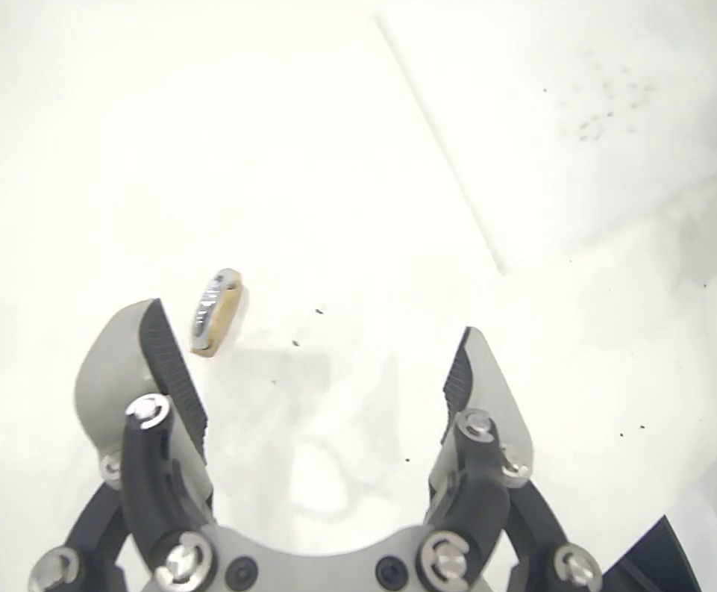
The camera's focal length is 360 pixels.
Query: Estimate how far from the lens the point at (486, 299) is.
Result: 24.2cm.
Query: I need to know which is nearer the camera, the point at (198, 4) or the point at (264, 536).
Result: The point at (264, 536).
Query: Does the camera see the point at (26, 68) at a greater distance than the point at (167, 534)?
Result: Yes.
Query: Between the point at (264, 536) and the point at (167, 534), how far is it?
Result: 16.1cm.
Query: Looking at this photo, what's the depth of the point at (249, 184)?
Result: 21.3cm.
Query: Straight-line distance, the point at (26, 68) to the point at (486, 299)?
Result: 31.3cm.
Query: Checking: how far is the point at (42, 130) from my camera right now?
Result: 18.7cm.
